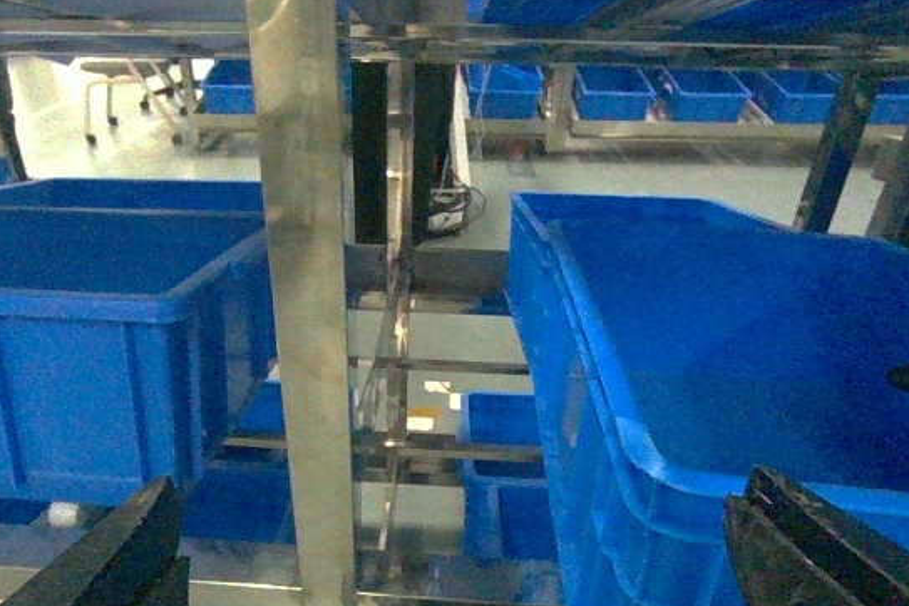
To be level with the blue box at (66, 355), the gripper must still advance 32 centimetres.
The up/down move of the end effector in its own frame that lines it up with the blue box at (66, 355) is 18 centimetres down.
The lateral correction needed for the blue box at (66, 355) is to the left.
